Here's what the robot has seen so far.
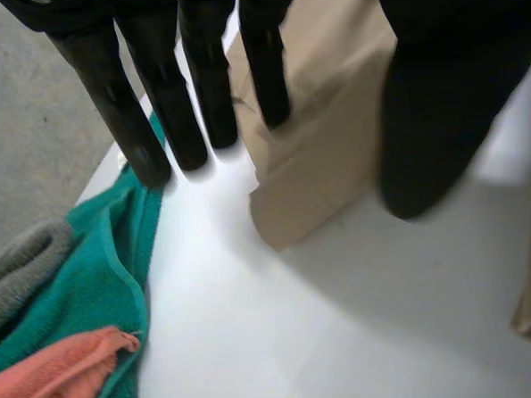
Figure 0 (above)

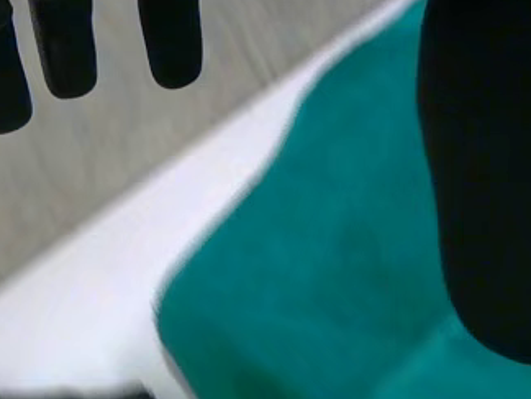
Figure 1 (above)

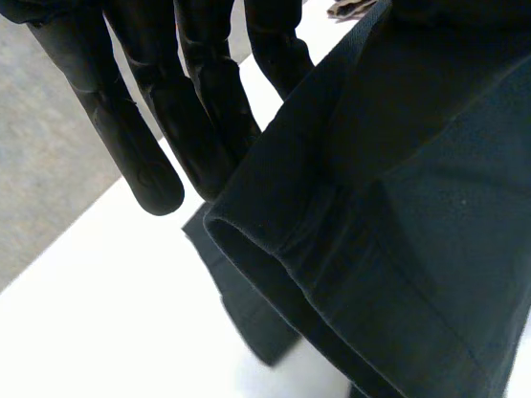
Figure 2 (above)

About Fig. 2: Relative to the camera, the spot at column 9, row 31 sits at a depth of 638 millimetres.
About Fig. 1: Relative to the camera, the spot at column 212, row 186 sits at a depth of 505 millimetres.
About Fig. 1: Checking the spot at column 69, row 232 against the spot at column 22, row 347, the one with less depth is the spot at column 22, row 347.
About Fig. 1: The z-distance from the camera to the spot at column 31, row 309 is 474 millimetres.
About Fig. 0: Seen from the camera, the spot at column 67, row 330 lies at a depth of 240 millimetres.
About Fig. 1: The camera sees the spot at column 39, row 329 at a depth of 436 millimetres.
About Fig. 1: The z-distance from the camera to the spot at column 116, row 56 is 573 millimetres.
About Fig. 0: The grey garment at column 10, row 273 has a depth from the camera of 281 millimetres.
